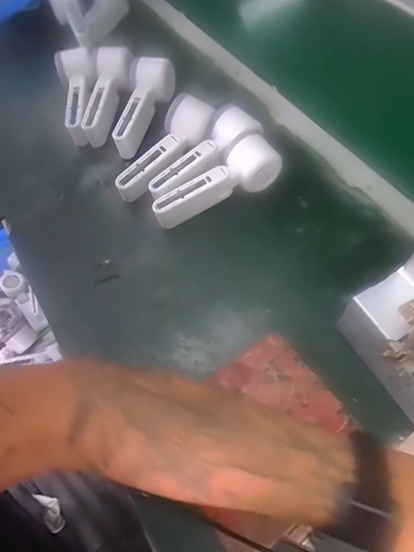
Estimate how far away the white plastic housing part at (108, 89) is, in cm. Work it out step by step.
Opposite edges: (118, 47), (96, 147)
True size ≈ 14.8 cm
Apparent size = sqrt((118 - 96)^2 + (147 - 47)^2) = 102 px
Focal length ≈ 360 px
Depth = focal length * true size / apparent size = 360 * 14.8 / 102 = 52.2 cm
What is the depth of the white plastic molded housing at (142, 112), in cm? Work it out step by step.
Opposite edges: (162, 58), (127, 159)
True size ≈ 14.9 cm
Apparent size = sqrt((162 - 127)^2 + (159 - 58)^2) = 107 px
Depth = focal length * true size / apparent size = 360 * 14.9 / 107 = 50.1 cm
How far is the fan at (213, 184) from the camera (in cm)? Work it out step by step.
Opposite edges: (162, 227), (274, 150)
True size ≈ 16.5 cm
Apparent size = sqrt((274 - 162)^2 + (227 - 150)^2) = 136 px
Depth = focal length * true size / apparent size = 360 * 16.5 / 136 = 43.7 cm
